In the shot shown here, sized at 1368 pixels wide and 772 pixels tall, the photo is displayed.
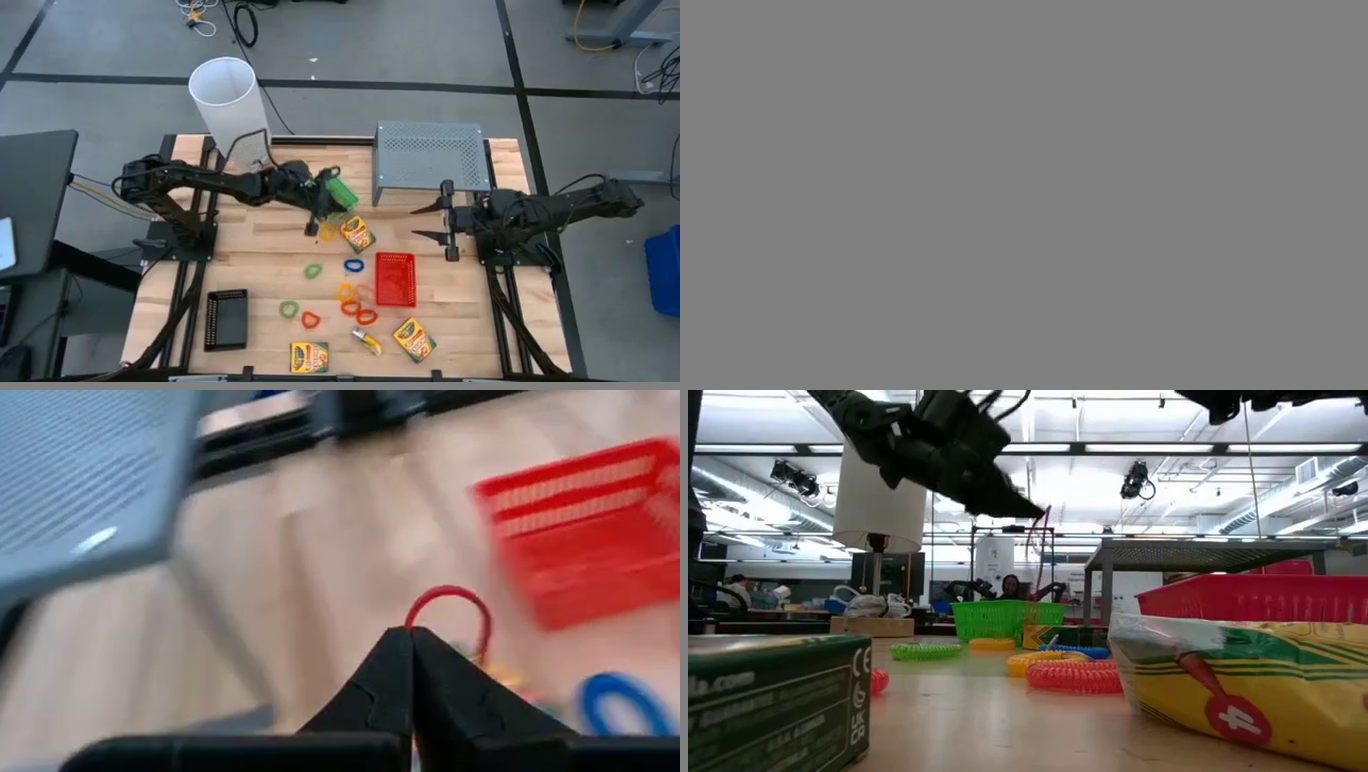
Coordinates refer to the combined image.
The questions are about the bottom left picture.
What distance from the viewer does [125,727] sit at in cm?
31.5

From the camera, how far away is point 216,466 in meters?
0.526

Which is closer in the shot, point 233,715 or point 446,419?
point 233,715

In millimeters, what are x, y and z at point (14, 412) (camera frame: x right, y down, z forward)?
(-242, -126, 345)

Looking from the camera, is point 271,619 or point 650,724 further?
point 271,619

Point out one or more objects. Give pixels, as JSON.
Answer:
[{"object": "red loop band", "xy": [448, 605]}]

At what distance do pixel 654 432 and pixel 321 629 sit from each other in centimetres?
37.1

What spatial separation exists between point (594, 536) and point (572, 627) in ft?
0.296

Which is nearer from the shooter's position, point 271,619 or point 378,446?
point 271,619

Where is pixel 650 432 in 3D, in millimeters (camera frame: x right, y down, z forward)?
(300, -144, 407)

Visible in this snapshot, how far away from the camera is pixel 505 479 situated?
1.039 feet

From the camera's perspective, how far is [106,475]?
23.7 cm

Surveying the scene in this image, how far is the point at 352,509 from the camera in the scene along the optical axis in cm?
42.7

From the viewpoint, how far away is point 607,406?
453mm

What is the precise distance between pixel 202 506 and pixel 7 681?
0.757 feet

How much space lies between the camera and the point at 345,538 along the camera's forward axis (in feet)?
1.313

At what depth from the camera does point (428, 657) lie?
8.6cm

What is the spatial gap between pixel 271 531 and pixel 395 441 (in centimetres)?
17.9
